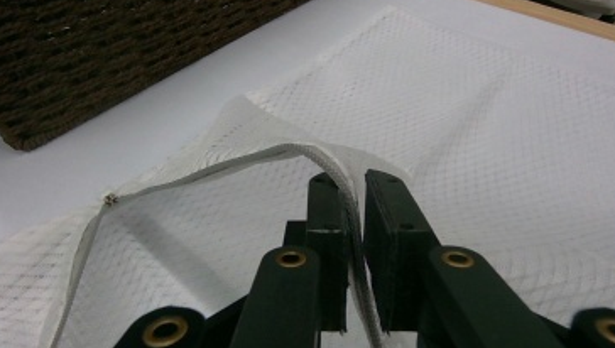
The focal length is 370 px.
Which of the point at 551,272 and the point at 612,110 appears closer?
the point at 551,272

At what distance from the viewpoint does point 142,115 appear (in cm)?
27.3

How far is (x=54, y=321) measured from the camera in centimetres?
17.8

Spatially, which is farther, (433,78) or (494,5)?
(494,5)

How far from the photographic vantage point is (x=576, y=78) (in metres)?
0.278

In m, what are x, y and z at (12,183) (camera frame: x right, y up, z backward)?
(-0.185, -0.006, -0.236)

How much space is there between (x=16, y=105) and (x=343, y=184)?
23.7cm

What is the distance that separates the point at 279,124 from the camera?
0.261 m

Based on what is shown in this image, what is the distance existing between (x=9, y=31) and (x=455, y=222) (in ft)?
0.893

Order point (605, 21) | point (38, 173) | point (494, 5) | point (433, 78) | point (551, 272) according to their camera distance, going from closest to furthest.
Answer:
point (551, 272) → point (38, 173) → point (433, 78) → point (494, 5) → point (605, 21)

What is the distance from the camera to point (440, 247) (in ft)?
0.237

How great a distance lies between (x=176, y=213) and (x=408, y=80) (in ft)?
0.642

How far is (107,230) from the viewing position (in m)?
0.210

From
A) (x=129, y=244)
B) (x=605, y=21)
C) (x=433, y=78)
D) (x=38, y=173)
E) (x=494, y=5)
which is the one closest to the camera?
(x=129, y=244)

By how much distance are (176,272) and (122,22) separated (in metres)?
0.175

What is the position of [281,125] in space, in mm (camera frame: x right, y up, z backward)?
(-18, 34, -259)

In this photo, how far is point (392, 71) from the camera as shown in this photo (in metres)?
0.293

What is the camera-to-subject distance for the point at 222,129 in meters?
0.260

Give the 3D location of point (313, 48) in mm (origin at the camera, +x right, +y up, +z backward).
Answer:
(6, 110, -321)

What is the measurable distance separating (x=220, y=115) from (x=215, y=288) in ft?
0.431

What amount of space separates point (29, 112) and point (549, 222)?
322 mm

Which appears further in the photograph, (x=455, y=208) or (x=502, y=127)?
(x=502, y=127)

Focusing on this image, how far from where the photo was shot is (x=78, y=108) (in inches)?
10.24
